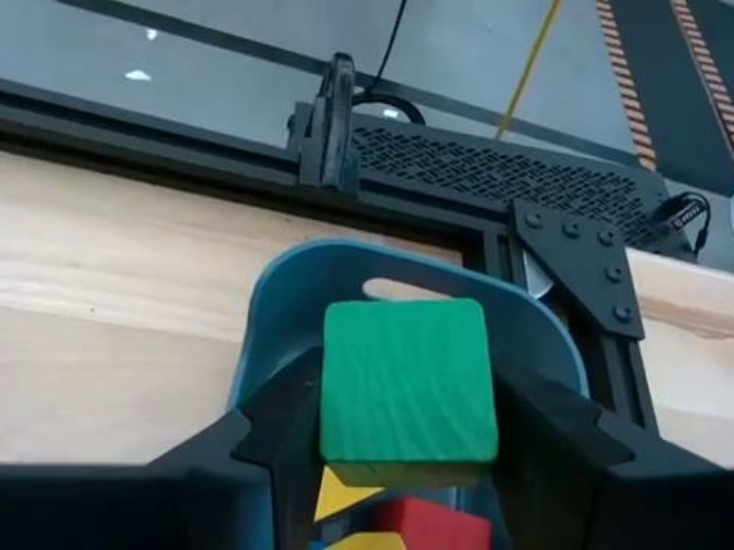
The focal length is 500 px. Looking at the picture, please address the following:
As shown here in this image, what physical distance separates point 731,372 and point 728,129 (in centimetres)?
243.1

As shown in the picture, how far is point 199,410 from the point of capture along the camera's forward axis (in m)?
0.170

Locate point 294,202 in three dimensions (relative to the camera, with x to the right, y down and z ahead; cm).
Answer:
(-3.2, -3.1, 21.4)

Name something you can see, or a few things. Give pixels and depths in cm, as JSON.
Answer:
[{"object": "teal bin", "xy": [289, 298], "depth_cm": 15.6}, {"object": "red block", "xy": [428, 523], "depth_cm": 14.4}, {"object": "green block", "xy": [409, 376], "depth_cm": 8.6}]

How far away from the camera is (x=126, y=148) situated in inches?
7.42

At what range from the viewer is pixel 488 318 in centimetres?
16.9

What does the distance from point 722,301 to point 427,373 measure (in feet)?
0.905

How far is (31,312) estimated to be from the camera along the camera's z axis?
0.549ft

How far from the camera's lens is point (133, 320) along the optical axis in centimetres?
17.7

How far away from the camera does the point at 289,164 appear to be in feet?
0.692

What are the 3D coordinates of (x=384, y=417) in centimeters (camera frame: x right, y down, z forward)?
(0.3, 2.4, 8.3)

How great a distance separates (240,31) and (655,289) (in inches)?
61.08

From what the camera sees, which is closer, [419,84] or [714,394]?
[714,394]

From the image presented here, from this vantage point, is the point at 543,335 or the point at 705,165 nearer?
the point at 543,335

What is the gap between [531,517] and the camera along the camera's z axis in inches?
3.02

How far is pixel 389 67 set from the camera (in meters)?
1.647

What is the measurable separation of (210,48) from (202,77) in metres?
0.127

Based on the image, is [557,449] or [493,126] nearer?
[557,449]
